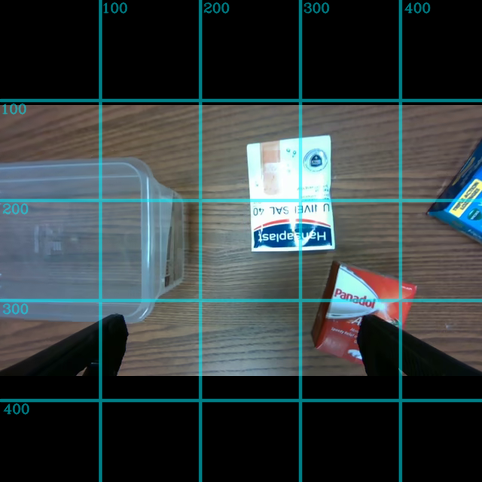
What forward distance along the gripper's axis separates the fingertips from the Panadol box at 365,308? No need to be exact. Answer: ~110 mm.
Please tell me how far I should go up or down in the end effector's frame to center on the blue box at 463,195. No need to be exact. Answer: 18 mm up.
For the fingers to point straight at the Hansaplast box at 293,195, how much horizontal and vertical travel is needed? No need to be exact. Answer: 51 mm to the right / 13 mm up.
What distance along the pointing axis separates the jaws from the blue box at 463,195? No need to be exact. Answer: ~138 mm.
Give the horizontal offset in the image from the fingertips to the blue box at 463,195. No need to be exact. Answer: 195 mm to the right.
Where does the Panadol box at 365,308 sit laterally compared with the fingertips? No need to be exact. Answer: 119 mm to the right.
